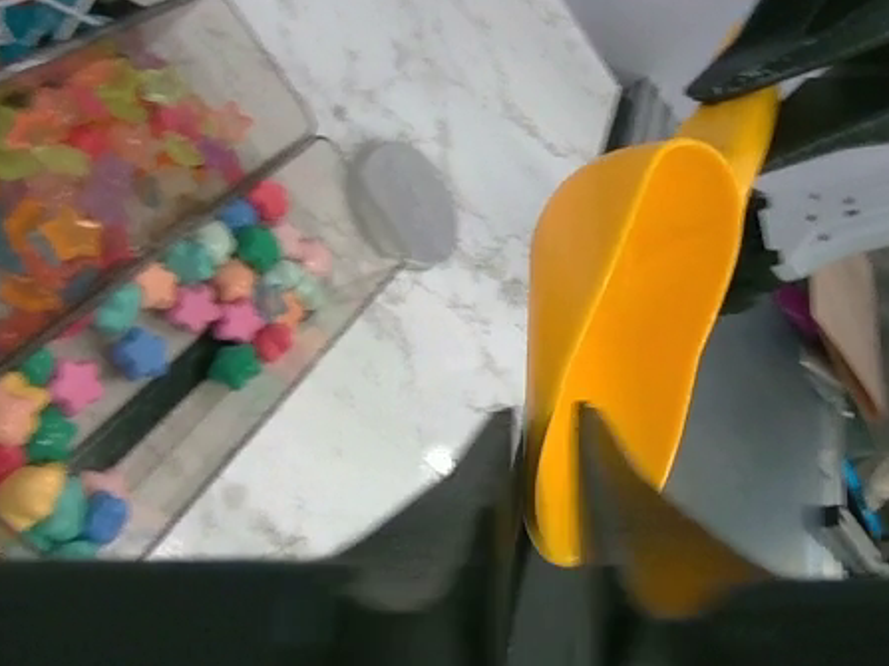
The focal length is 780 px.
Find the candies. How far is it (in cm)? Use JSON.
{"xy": [124, 305], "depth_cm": 32.9}
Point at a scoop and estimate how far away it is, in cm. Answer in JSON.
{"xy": [629, 305], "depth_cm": 21.5}
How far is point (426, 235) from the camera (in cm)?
51.3
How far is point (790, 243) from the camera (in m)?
0.607
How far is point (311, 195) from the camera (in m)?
0.444
